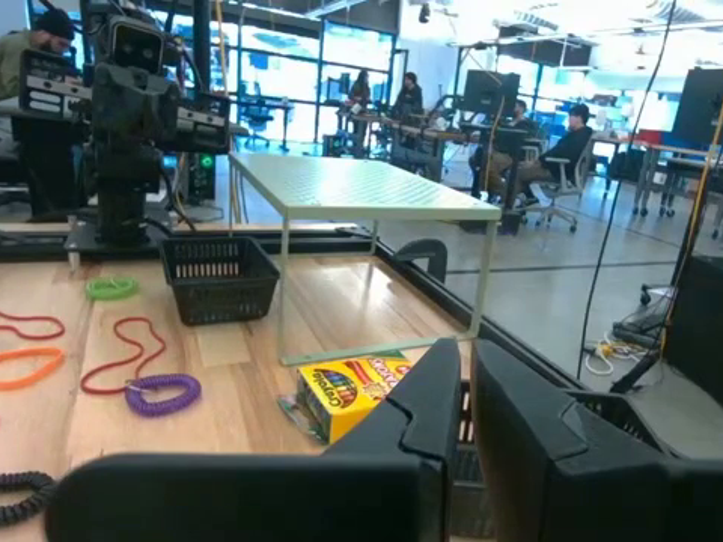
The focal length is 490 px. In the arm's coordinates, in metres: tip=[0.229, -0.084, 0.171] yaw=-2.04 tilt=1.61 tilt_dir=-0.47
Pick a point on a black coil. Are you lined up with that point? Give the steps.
Black coil: pixel (26, 506)
Going straight down, the gripper lands: below the image
Offset right in the image ≈ -0.043 m
Offset up in the image ≈ -0.069 m (as if seen from straight overhead; perspective puts the point's pixel above the landing spot)
Image right, in the arm's axes = (cos(yaw), sin(yaw)) = (cos(-2.04), sin(-2.04)) = (-0.452, -0.892)
Image up, in the arm's axes = (-sin(yaw), cos(yaw)) = (0.892, -0.452)
Move = offset right · image right + offset up · image up = -0.043 · (-0.452, -0.892) + (-0.069) · (0.892, -0.452) = (-0.042, 0.070) m
Target = tip + move = (0.229, -0.084) + (-0.042, 0.070) = (0.187, -0.014) m
Length of the move = √((-0.042)² + 0.070²) = 0.082 m
Lined up (within 0.02 m)? 0.082 ≥ 0.02, so no
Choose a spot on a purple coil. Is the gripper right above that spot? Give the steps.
Purple coil: pixel (149, 408)
Going straight down, the gripper lands: below the image
Offset right in the image ≈ -0.196 m
Offset up in the image ≈ 0.223 m
Image right, in the arm's axes = (cos(yaw), sin(yaw)) = (cos(-2.04), sin(-2.04)) = (-0.452, -0.892)
Image up, in the arm's axes = (-sin(yaw), cos(yaw)) = (0.892, -0.452)
Move = offset right · image right + offset up · image up = -0.196 · (-0.452, -0.892) + 0.223 · (0.892, -0.452) = (0.288, 0.074) m
Target = tip + move = (0.229, -0.084) + (0.288, 0.074) = (0.517, -0.010) m
Length of the move = √(0.288² + 0.074²) = 0.297 m
Lined up (within 0.02 m)? 0.297 ≥ 0.02, so no
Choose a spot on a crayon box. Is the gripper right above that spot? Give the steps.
Crayon box: pixel (344, 386)
Going straight down, the gripper lands: below the image
Offset right in the image ≈ -0.053 m
Offset up in the image ≈ 0.249 m
Image right, in the arm's axes = (cos(yaw), sin(yaw)) = (cos(-2.04), sin(-2.04)) = (-0.452, -0.892)
Image up, in the arm's axes = (-sin(yaw), cos(yaw)) = (0.892, -0.452)
Move = offset right · image right + offset up · image up = -0.053 · (-0.452, -0.892) + 0.249 · (0.892, -0.452) = (0.246, -0.065) m
Target = tip + move = (0.229, -0.084) + (0.246, -0.065) = (0.475, -0.149) m
Length of the move = √(0.246² + (-0.065)²) = 0.254 m
Lined up (within 0.02 m)? 0.254 ≥ 0.02, so no
